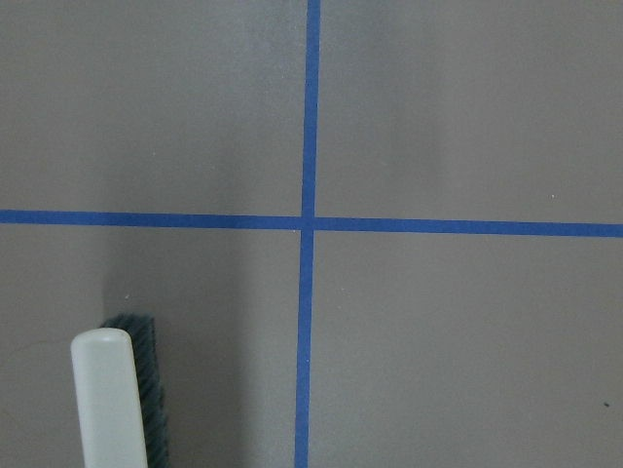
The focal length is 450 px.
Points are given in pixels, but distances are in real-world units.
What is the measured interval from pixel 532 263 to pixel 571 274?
3.1 centimetres

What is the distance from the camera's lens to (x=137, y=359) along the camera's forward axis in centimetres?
30.3

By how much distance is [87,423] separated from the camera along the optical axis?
0.277 metres

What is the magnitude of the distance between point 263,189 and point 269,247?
0.140 ft

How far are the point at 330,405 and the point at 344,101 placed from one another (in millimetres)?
225

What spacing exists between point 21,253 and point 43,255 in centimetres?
1.6

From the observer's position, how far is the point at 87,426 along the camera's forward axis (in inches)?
10.91

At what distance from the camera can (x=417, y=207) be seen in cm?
33.5

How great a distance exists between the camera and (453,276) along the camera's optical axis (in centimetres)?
33.6

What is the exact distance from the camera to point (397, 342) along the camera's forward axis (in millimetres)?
336

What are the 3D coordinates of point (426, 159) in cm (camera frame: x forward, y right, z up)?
(33.5, 8.5, 5.4)

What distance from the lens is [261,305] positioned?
334 millimetres

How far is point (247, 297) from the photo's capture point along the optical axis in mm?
334

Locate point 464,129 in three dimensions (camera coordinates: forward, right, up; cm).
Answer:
(33.5, 11.3, 7.7)

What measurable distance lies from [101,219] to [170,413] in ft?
0.499

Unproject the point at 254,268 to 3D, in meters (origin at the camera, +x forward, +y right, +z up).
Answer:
(0.334, -0.043, -0.027)

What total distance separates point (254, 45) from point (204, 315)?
0.664ft

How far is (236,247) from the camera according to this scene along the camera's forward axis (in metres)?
0.333
